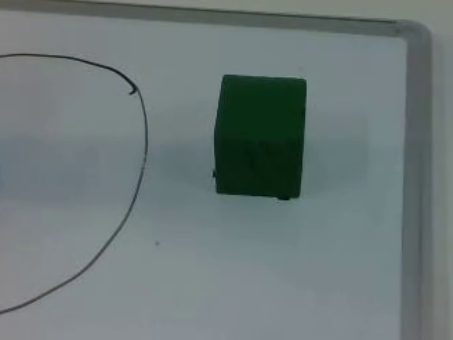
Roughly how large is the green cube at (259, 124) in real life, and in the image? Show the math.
Real size ≈ 6.7 cm
Endpoints: (255, 195), (262, 78)
Apparent size = √((262 - 255)² + (195 - 78)²) = 117 px
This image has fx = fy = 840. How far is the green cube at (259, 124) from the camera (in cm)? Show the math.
Distance = focal length · real size / apparent size = 840 · 6.7 / 117 = 48.1 cm
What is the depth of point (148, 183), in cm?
49.4
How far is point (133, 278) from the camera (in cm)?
44.8
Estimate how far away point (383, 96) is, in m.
0.544
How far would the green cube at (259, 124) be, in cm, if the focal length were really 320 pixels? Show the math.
Distance = focal length · real size / apparent size = 320 · 6.7 / 117 = 18.3 cm
